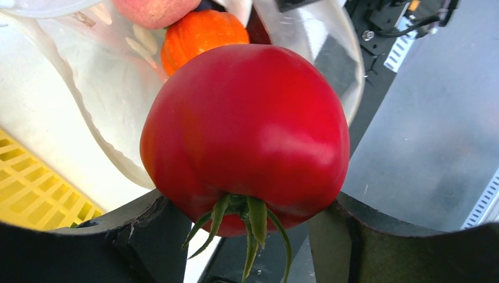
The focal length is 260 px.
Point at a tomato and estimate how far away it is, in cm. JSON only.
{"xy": [247, 130], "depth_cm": 7.6}
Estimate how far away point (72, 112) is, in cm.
30.3
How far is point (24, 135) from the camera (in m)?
0.296
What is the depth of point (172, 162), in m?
0.088
